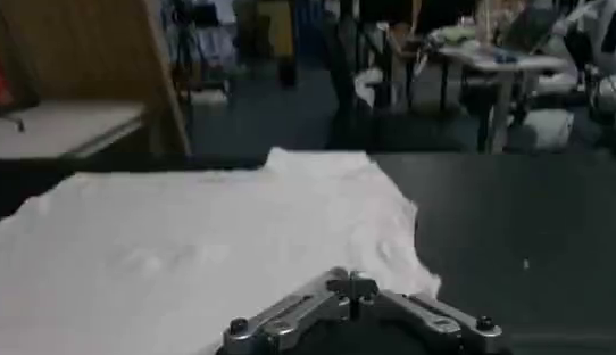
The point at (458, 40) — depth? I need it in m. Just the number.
2.185
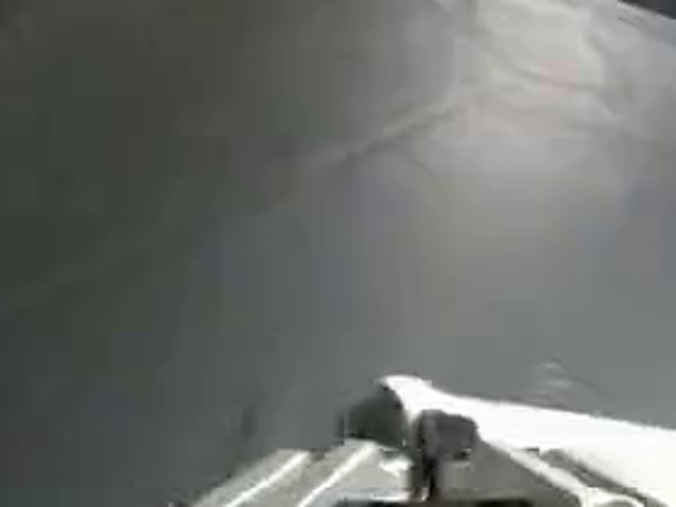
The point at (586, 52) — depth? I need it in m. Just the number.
0.458
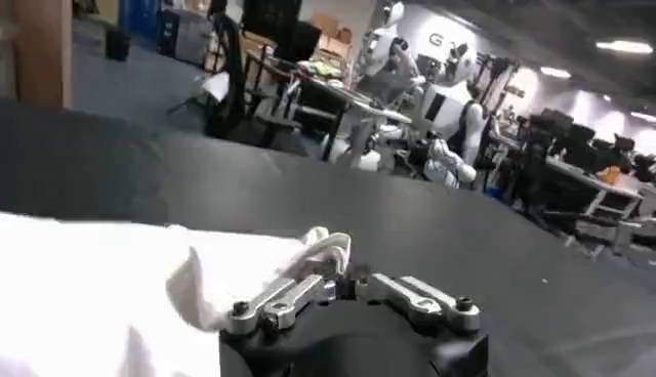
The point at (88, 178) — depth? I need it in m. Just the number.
0.356
